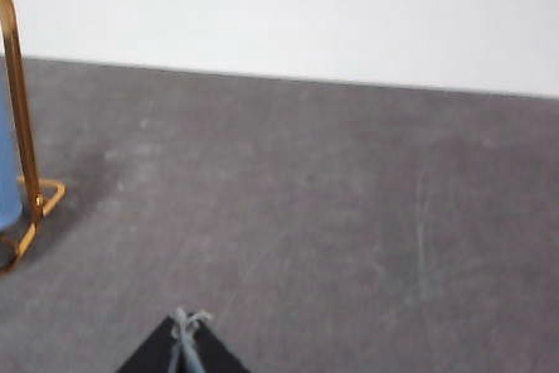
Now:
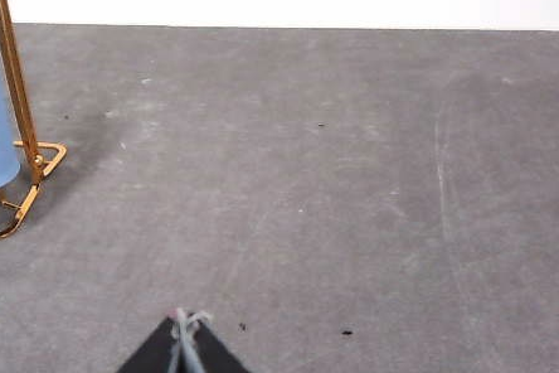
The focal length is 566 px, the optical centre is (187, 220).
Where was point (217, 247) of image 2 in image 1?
[206, 295]
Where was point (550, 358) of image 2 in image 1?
out of view
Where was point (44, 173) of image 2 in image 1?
[43, 211]
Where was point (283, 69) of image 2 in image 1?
[276, 119]
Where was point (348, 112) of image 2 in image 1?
[336, 166]
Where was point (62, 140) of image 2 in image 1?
[61, 178]
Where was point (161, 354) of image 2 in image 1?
on the gripper
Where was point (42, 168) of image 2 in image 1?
[41, 206]
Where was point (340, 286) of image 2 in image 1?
[321, 340]
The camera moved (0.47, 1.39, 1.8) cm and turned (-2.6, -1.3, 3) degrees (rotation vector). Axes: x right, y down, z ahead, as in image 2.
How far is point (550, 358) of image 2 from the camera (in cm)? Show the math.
In image 1: out of view, so can't triangulate
Depth by eye ≈ 27.2 cm
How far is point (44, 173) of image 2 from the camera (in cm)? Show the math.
In image 1: (43, 211)
Lens distortion: small
Corrected for the turn = (43, 211) rotated by (2.6, 1.3, -3) degrees = (55, 193)
Parallax in y = 193 − 173 = 20 px
Pixels from centre = 193 − 220 = -27 px
Depth = (focal length × move down − pixels from centre × move ahead) / parallax = (566 × 1.39 − (-27) × 1.8) / 20 = (786.74 − (-48.6)) / 20 = 835.34 / 20 = 41.8 cm
